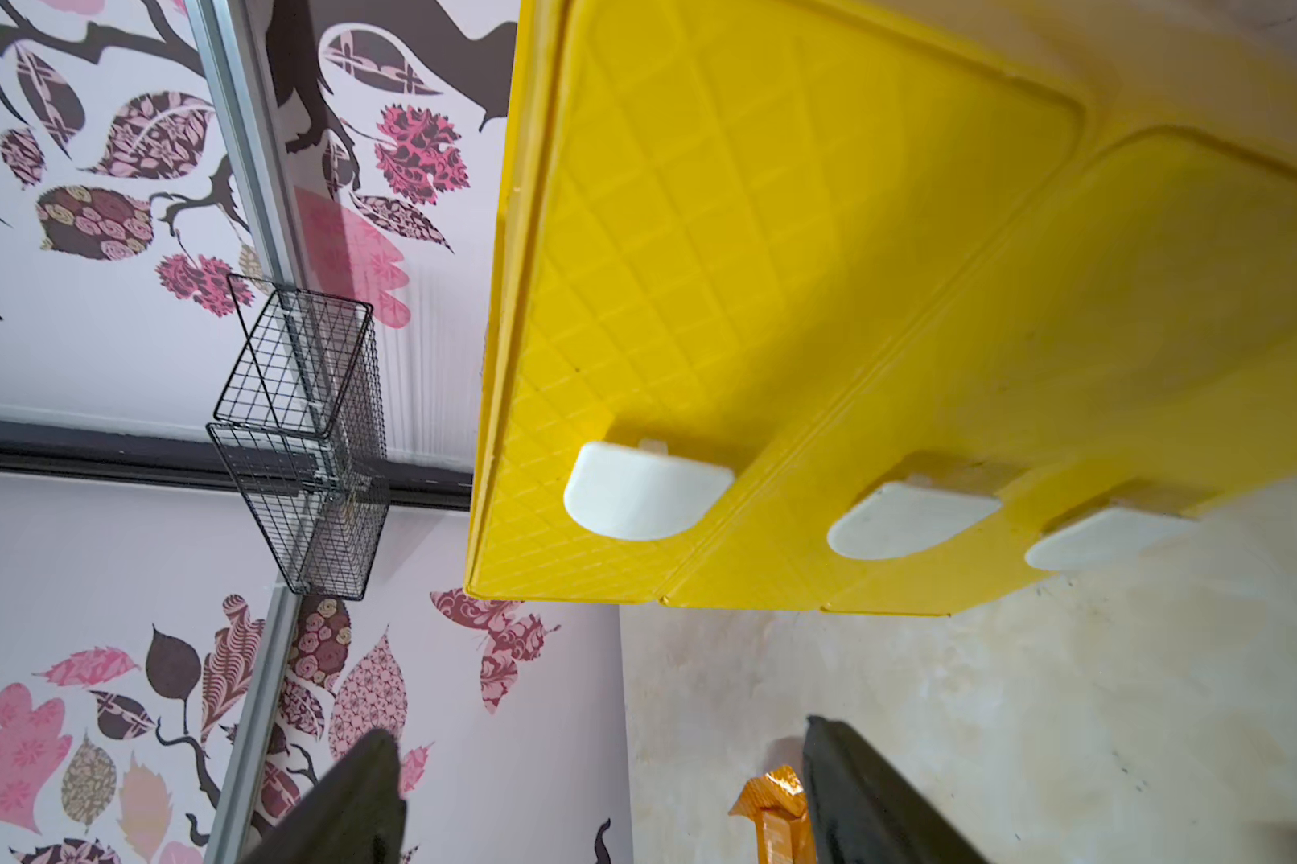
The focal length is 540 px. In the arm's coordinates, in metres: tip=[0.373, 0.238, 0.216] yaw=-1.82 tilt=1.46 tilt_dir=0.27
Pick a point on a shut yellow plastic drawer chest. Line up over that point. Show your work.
Shut yellow plastic drawer chest: at (770, 275)
Spot straight below the gripper: right of the picture
Error right in the picture ≈ 0.054 m, ignoring height (the point only appears left of the landing spot because of the viewpoint)
Error up in the picture ≈ 0.059 m
Picture right, in the arm's axes = (cos(yaw), sin(yaw)) = (cos(-1.82), sin(-1.82)) = (-0.247, -0.969)
Picture up, in the arm's axes = (-sin(yaw), cos(yaw)) = (0.969, -0.247)
Move = error right × picture right + error up × picture up = 0.054 × (-0.247, -0.969) + 0.059 × (0.969, -0.247) = (0.044, -0.067) m
New position = tip + move = (0.373, 0.238) + (0.044, -0.067) = (0.417, 0.171) m
Length of the move = √(0.044² + (-0.067)²) = 0.080 m
Lined up to begin with (within 0.02 m)? 0.080 ≥ 0.02, so no
